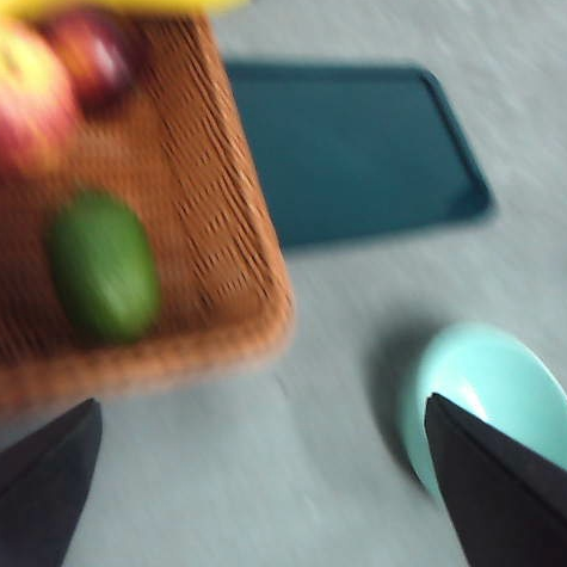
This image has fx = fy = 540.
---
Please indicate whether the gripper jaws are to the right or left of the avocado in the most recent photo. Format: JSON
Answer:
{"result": "right"}
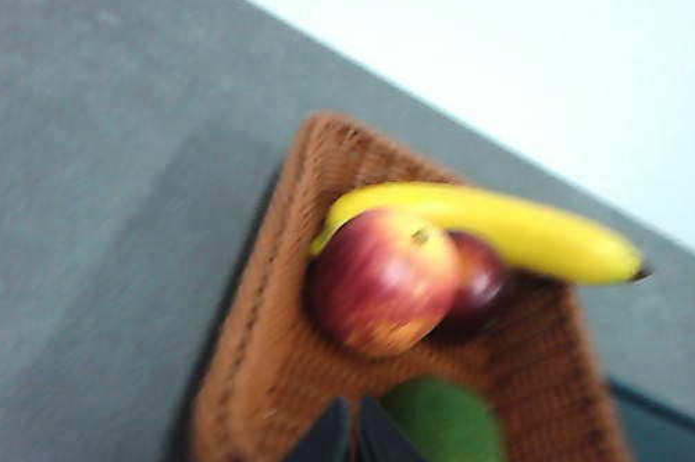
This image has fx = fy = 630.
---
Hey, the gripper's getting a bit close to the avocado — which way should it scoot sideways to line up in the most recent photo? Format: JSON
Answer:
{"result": "right"}
